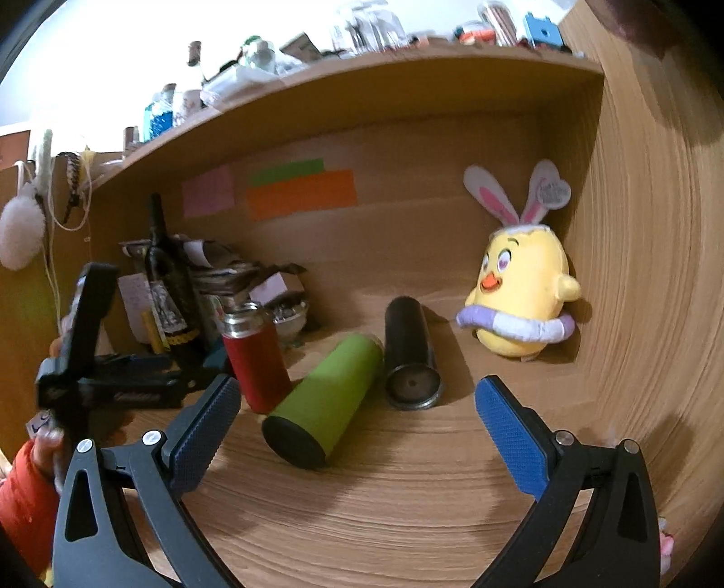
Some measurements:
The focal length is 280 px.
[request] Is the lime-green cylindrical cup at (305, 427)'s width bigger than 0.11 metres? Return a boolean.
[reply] False
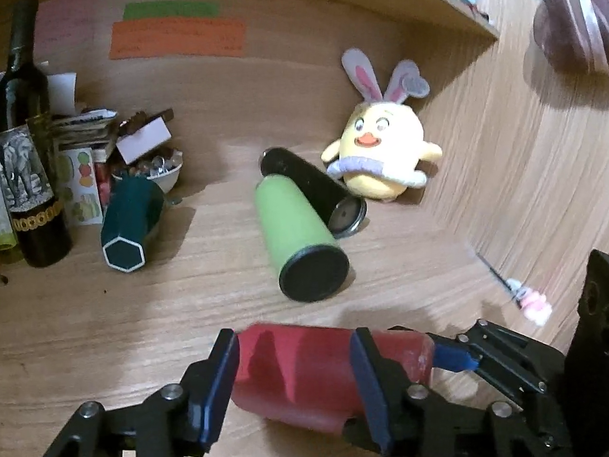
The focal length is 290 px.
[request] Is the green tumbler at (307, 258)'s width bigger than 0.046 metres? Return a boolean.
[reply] True
